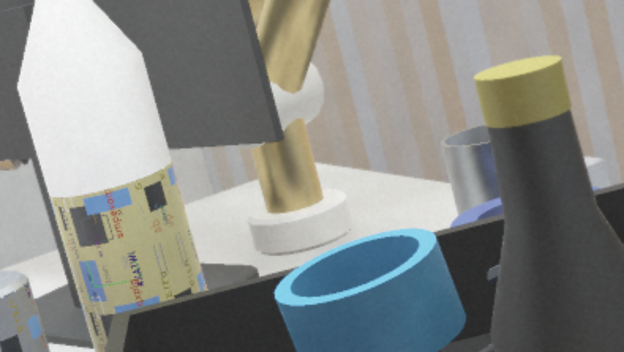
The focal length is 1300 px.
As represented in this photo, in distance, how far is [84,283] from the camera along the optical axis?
2.891 feet

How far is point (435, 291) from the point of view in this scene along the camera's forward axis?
2.309 feet

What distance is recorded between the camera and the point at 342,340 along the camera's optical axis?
0.694 metres

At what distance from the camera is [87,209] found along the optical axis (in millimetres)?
859

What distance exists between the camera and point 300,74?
1164mm

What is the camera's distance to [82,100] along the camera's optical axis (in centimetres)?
84.2

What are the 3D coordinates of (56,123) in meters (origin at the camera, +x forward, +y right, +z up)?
(0.848, -0.168, 0.034)

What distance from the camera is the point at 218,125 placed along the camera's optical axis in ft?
3.213

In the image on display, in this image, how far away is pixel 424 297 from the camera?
0.697 meters

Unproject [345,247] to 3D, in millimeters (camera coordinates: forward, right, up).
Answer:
(770, 19, -42)

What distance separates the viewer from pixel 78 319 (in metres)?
1.111

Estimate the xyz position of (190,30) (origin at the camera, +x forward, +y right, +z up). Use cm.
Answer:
(96.6, -9.0, 10.8)
